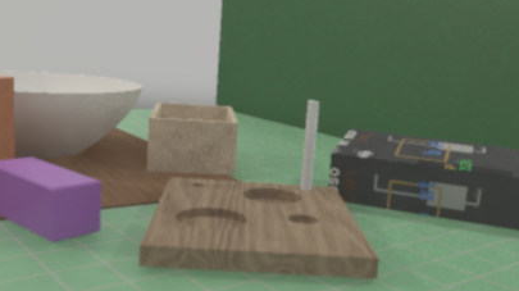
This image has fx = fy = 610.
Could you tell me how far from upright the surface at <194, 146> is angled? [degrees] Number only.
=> 0
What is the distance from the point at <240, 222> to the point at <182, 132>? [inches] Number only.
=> 7
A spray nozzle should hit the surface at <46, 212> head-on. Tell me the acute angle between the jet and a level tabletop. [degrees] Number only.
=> 0
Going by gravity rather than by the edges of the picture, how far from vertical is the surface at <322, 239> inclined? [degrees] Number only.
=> 90
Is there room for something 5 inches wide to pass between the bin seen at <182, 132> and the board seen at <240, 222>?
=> nope
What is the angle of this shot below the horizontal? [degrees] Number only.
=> 10
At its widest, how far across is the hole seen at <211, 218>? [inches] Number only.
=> 2
